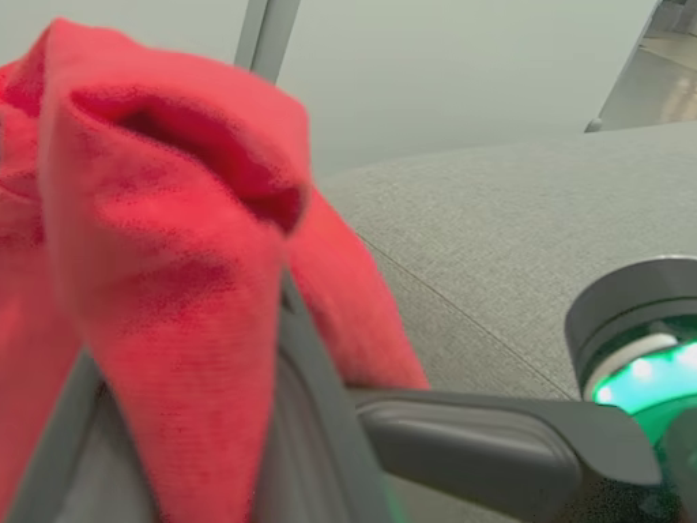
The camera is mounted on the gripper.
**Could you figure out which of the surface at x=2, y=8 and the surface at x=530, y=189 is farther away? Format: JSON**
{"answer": "surface at x=530, y=189"}

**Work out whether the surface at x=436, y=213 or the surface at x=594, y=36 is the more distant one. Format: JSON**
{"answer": "surface at x=594, y=36"}

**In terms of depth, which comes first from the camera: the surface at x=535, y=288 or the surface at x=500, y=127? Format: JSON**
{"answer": "surface at x=535, y=288"}

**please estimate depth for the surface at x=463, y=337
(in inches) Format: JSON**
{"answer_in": 19.1}

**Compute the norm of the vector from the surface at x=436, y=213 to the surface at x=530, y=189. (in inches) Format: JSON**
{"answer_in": 5.8}

